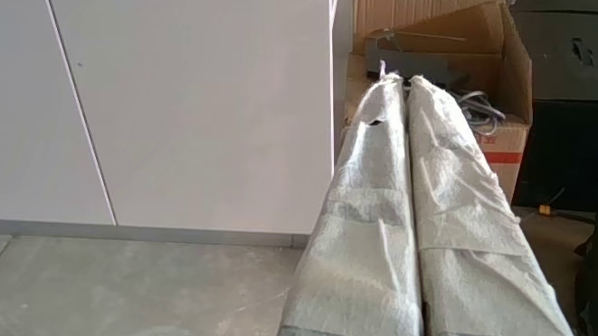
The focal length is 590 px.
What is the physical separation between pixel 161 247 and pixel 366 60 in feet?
1.68

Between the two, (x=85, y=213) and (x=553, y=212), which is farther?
(x=553, y=212)

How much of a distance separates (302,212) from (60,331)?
0.43m

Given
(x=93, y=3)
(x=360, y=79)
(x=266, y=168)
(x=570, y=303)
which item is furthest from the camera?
(x=360, y=79)

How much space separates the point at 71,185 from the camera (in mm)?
954

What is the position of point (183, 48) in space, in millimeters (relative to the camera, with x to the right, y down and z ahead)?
(-148, -156, 763)

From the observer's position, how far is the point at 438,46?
114.0 centimetres

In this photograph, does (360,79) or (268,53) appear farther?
(360,79)

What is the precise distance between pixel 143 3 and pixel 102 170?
30.3 cm

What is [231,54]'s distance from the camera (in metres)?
0.76

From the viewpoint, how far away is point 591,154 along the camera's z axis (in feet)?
3.35

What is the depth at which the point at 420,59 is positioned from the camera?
102.3 centimetres

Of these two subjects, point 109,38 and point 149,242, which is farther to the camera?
point 149,242

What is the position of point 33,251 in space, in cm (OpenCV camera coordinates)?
(-48.0, 15.0, 111.8)

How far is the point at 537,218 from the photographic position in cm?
111.0

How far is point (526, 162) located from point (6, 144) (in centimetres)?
87.7

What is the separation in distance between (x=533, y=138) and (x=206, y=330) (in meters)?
0.65

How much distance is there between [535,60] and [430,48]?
20.5 cm

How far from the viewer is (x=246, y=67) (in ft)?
2.52

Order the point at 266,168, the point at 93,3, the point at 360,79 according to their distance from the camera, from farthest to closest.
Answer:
1. the point at 360,79
2. the point at 266,168
3. the point at 93,3

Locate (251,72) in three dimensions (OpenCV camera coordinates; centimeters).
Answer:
(-6.0, -12.7, 77.2)

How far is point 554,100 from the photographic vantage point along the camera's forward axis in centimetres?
96.7

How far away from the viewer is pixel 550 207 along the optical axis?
1121 mm
